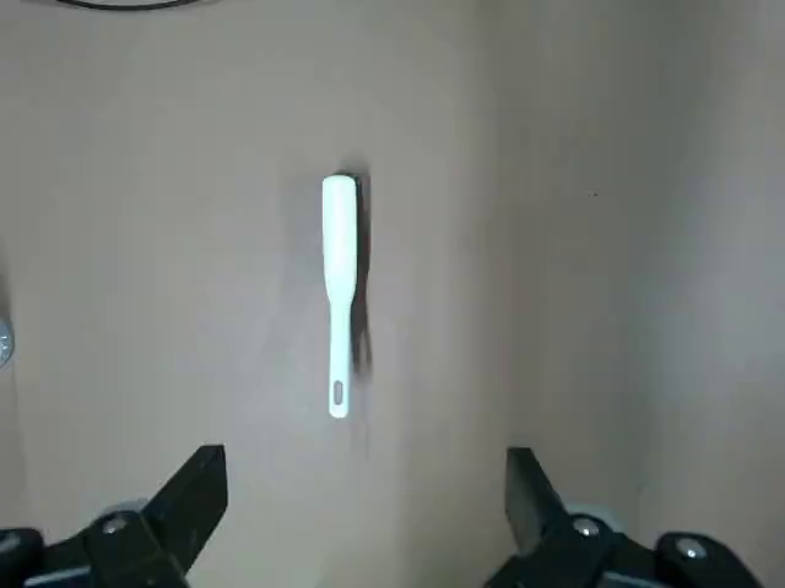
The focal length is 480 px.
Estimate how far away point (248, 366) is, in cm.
62.3
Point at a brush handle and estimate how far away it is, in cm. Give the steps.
Pixel: (339, 311)
Endpoints: (339, 418), (341, 304)
Size in pixels = √((341 - 339)² + (418 - 304)²) = 114 px
Physical size ≈ 13.1 cm
Depth = focal length · physical size / size in pixels = 480 · 13.1 / 114 = 55.2 cm
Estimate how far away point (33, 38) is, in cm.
57.6
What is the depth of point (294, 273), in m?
0.605
